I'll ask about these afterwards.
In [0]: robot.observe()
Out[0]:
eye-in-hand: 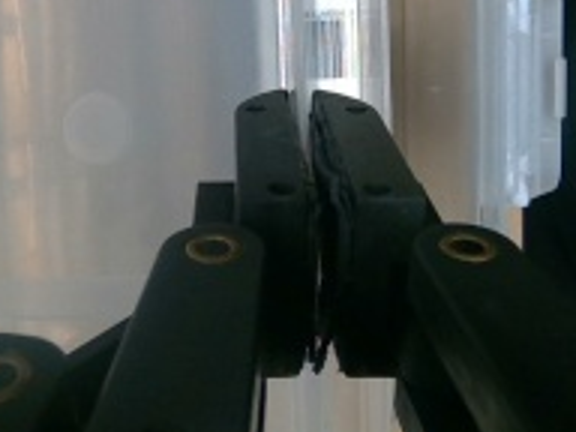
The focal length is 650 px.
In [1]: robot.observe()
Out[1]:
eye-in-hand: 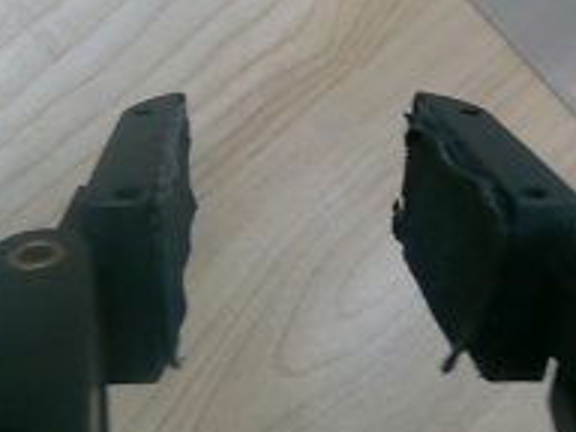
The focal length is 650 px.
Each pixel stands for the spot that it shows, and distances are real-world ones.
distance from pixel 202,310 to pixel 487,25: 0.11 m
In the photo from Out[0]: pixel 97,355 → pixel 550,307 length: 0.05 m
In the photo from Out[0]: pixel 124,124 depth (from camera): 0.20 m
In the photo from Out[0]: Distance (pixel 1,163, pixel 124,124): 0.04 m
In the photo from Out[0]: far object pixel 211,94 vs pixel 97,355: Pixel 211,94
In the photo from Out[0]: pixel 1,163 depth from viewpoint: 0.20 m
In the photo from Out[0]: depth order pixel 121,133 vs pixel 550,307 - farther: Pixel 121,133
